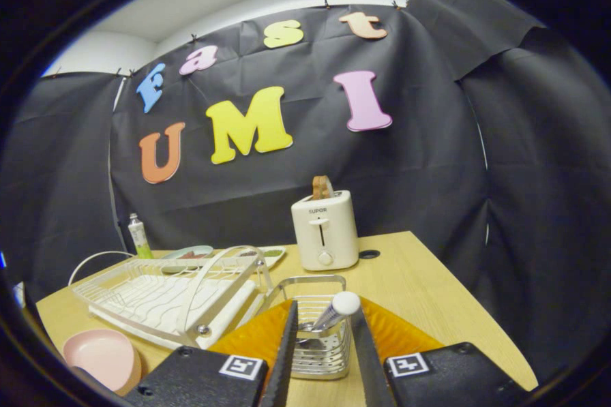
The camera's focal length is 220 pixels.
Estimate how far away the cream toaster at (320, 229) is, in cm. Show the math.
Real size ≈ 12.1 cm
Edge pixels: (295, 234), (355, 224)
Size in the image = sqrt((355 - 295)^2 + (234 - 224)^2) = 61 px
Distance from the camera = focal length * real size / size in the image = 220 * 12.1 / 61 = 43.6 cm
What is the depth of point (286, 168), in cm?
74.1
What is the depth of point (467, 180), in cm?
68.1
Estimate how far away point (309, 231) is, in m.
0.425
